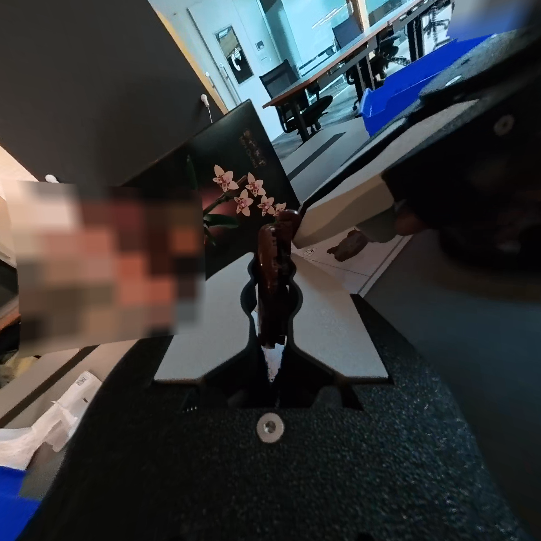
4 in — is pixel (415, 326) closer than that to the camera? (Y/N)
N
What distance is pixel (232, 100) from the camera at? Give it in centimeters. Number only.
442
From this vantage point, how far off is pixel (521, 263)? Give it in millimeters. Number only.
169
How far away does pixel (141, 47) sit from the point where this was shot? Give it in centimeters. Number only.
34
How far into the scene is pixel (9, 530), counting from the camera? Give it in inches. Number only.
8
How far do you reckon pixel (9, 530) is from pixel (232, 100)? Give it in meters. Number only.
5.54
